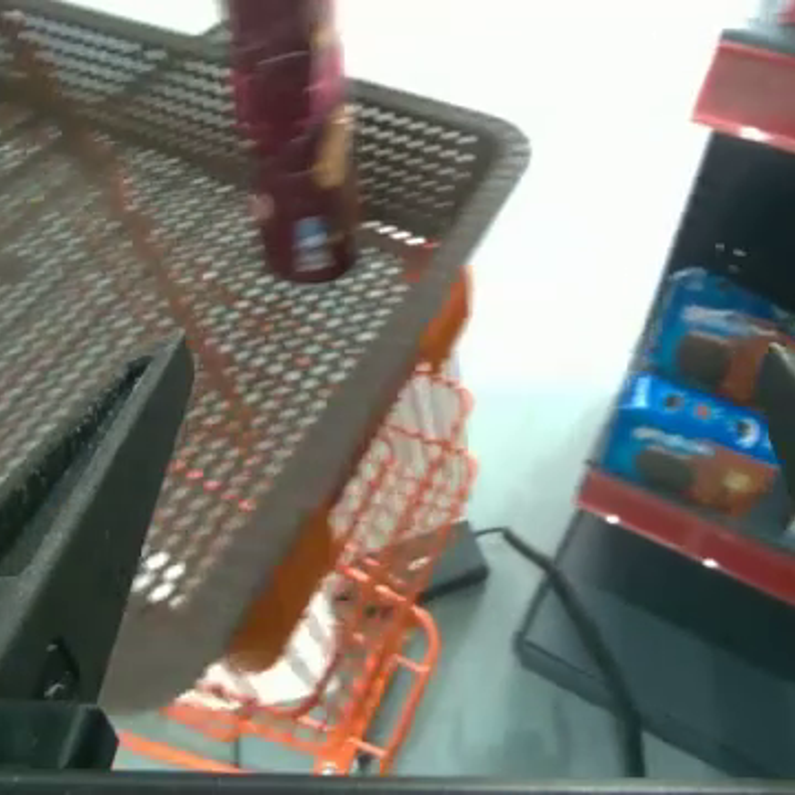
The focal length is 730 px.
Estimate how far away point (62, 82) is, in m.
0.504
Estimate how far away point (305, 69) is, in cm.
32.6
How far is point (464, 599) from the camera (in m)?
1.137
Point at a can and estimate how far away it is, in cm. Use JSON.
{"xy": [288, 133], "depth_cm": 34.7}
